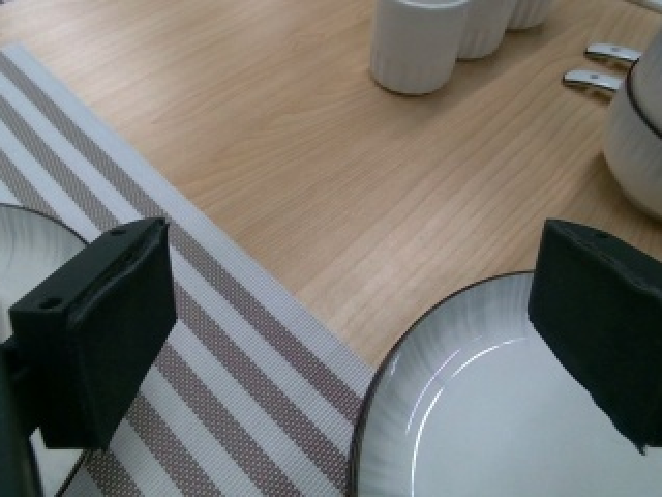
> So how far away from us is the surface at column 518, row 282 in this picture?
Maybe 196 millimetres.
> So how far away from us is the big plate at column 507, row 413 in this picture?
Maybe 189 millimetres.
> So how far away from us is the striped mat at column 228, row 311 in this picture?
Maybe 224 millimetres.
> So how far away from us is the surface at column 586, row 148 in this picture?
Maybe 299 millimetres.
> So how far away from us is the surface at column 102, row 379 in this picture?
Maybe 73 millimetres.
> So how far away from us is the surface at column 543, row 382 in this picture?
Maybe 197 millimetres.
